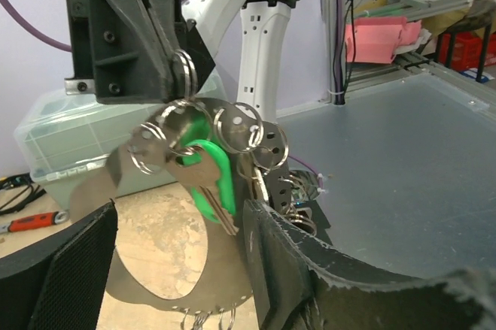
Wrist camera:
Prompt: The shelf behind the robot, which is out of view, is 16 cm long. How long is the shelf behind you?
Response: The shelf behind me is 16 cm long.

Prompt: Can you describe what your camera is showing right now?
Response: A key with a green plastic part hangs among several metal rings in front of my dark gripper fingers. Behind it are white and black robot arm parts, a translucent greenish case and a flat grey surface. There is also some pink material near the top right.

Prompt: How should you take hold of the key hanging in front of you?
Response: Grip it gently by its plastic part.

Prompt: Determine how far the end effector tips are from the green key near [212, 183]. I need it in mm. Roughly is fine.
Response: 21mm

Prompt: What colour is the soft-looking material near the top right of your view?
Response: Pink

